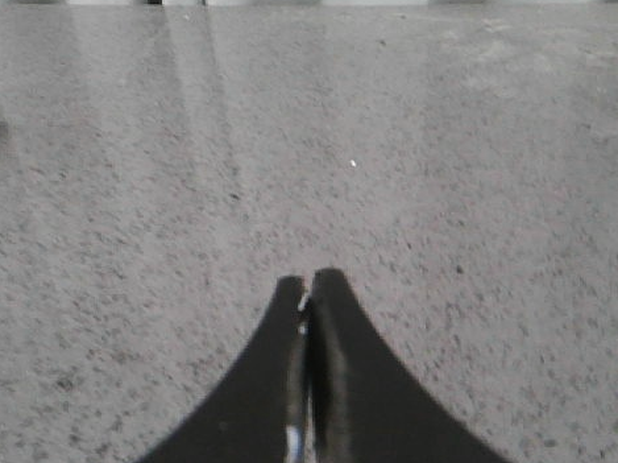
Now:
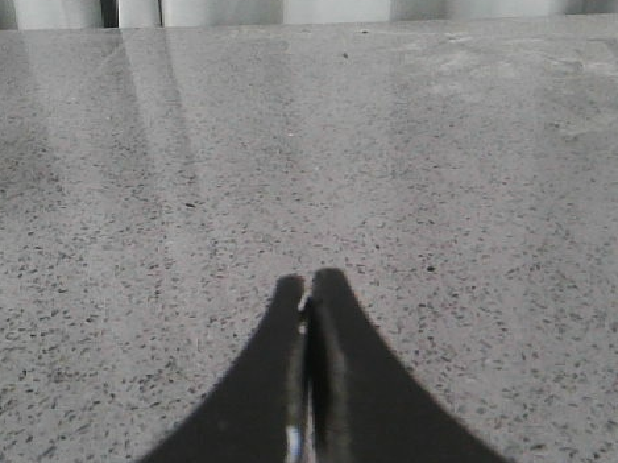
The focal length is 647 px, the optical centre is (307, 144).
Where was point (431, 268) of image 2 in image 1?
[460, 270]
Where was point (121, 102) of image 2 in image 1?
[168, 86]
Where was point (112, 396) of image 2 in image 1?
[169, 377]
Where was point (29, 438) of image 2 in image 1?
[98, 413]
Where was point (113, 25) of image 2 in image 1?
[157, 2]
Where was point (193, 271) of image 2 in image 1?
[238, 262]
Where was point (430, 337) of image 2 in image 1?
[455, 335]
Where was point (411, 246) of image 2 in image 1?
[442, 246]
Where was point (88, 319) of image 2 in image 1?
[146, 305]
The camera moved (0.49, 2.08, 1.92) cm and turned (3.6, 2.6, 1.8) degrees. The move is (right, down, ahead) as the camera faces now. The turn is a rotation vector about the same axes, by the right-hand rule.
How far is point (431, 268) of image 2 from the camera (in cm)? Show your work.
Same point in image 1: (460, 270)
Lens distortion: small
Corrected for the turn = (460, 270) rotated by (-3.6, -2.6, -1.8) degrees = (436, 307)
Parallax in y = 307 - 268 = 39 px
Pixels from centre = 307 - 144 = 163 px
Depth = (focal length * move down - pixels from centre * move ahead) / parallax = (647 * 2.08 - 163 * 1.92) / 39 = (1345.76 - 312.96) / 39 = 1032.8 / 39 = 26.5 cm
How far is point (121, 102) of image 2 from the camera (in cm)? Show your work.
Same point in image 1: (168, 86)
Lens distortion: small
Corrected for the turn = (168, 86) rotated by (-3.6, -2.6, -1.8) degrees = (136, 131)
Parallax in y = 131 - 102 = 29 px
Pixels from centre = 131 - 144 = -13 px
Depth = (focal length * move down - pixels from centre * move ahead) / parallax = (647 * 2.08 - (-13) * 1.92) / 29 = (1345.76 - (-24.96)) / 29 = 1370.72 / 29 = 47.3 cm
